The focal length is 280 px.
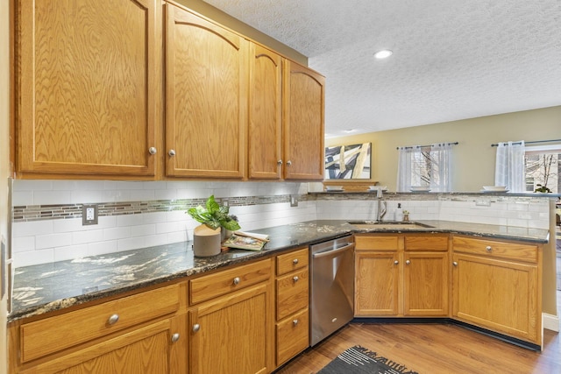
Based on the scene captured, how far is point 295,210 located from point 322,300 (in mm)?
980

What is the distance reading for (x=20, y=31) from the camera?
1.06 m

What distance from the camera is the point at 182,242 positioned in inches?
75.4

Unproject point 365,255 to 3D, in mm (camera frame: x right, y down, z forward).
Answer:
(761, 615, 2492)

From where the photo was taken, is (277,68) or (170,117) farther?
(277,68)

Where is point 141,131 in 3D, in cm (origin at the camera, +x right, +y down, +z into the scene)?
(-70, -28, 140)

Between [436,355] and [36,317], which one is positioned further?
[436,355]

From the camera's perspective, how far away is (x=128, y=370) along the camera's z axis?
44.9 inches

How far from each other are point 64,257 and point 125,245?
294 millimetres

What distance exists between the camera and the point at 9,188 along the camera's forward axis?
845 millimetres

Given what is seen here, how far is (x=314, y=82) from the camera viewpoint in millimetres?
2438

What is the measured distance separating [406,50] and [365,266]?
2009 millimetres

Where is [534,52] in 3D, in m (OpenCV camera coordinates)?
(2.30, -1.22, 2.51)

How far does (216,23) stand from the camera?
171cm

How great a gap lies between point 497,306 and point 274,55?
2.69 m

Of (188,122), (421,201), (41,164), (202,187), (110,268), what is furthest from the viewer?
(421,201)

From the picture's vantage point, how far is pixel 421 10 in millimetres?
1954

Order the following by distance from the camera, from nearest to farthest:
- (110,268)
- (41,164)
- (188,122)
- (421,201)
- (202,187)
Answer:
(41,164) → (110,268) → (188,122) → (202,187) → (421,201)

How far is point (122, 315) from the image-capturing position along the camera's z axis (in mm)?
1117

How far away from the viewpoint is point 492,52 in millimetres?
2523

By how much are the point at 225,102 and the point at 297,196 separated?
55.3 inches

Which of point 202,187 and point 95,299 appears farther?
point 202,187

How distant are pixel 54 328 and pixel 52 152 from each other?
0.67 metres
